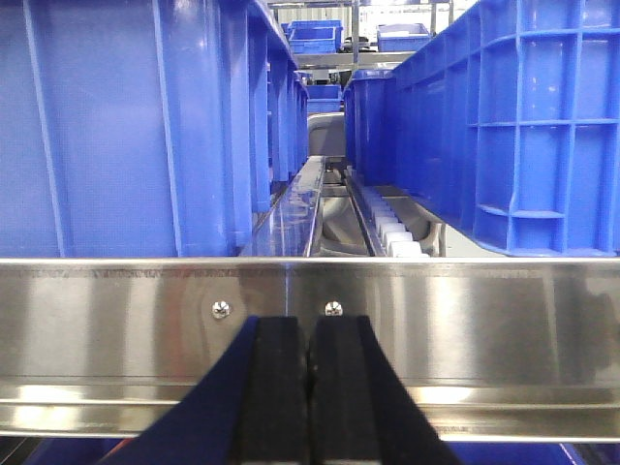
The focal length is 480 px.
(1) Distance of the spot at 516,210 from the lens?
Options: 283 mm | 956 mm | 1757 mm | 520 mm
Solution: 283 mm
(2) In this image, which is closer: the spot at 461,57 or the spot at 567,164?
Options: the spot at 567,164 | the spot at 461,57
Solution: the spot at 567,164
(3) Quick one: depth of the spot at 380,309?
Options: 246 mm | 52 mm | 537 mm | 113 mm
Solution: 246 mm
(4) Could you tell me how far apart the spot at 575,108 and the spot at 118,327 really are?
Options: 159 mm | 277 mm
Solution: 277 mm
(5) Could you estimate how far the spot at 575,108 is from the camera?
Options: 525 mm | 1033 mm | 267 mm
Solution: 267 mm
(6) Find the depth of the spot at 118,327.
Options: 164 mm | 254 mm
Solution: 254 mm
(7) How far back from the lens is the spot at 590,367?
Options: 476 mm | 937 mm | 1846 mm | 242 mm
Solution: 242 mm
